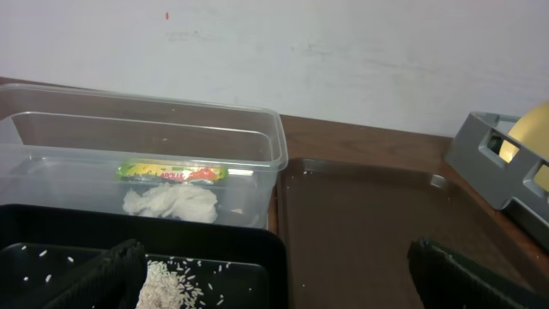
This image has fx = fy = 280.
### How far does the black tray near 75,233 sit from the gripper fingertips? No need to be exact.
It measures 0.26 metres.

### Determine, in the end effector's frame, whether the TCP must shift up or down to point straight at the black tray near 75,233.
Shift down.

